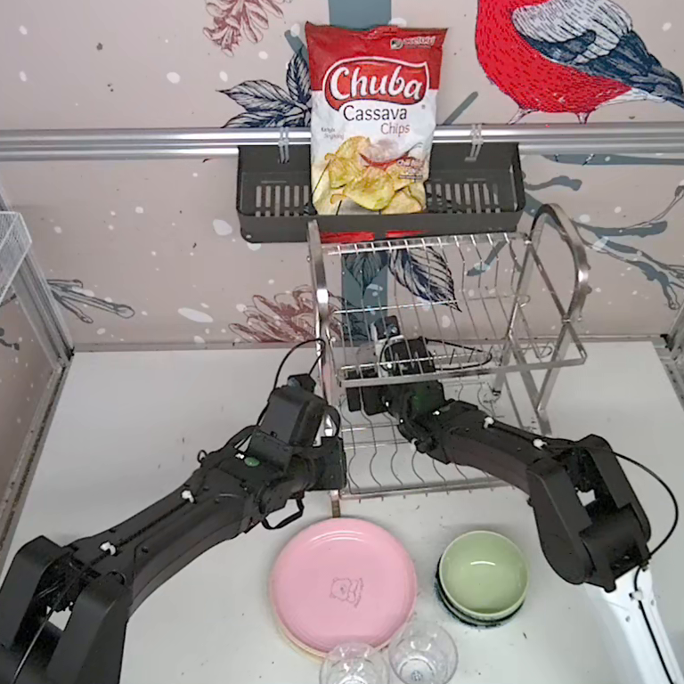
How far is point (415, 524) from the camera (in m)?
0.992
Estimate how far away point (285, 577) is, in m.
0.911
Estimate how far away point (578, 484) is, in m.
0.681
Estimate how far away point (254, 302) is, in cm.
121.3
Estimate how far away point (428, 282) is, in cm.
120.3
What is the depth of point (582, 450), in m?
0.658
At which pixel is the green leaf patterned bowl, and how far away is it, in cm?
(478, 600), 87.6 cm
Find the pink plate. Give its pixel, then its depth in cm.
(339, 581), 90.8 cm
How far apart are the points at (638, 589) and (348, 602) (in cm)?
38.7
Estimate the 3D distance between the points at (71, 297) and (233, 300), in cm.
29.7
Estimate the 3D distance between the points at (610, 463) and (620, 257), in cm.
62.6
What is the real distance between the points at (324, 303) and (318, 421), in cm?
13.9
